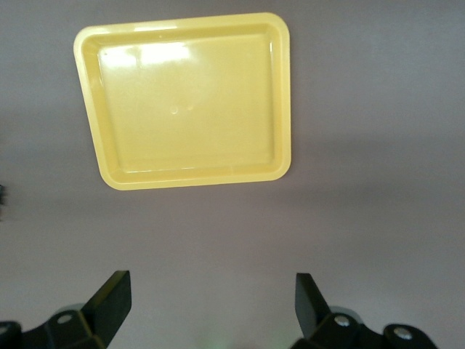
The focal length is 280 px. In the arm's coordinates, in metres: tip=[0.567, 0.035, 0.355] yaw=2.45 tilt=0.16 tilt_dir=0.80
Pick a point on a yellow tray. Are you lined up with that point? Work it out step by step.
Yellow tray: at (189, 102)
Going straight down, the gripper lands at: (228, 154)
Gap right in the image ≈ -0.065 m
Gap up in the image ≈ 0.094 m
Image right, in the arm's axes = (cos(yaw), sin(yaw)) = (cos(2.45), sin(2.45)) = (-0.770, 0.638)
Image up, in the arm's axes = (-sin(yaw), cos(yaw)) = (-0.638, -0.770)
Move = gap right * image right + gap up * image up = -0.065 * (-0.770, 0.638) + 0.094 * (-0.638, -0.770) = (-0.010, -0.114) m
New position = tip + move = (0.567, 0.035) + (-0.010, -0.114) = (0.557, -0.079) m
Length of the move = sqrt((-0.010)^2 + (-0.114)^2) = 0.114 m
Lined up (within 0.02 m)? 0.114 >= 0.02, so no
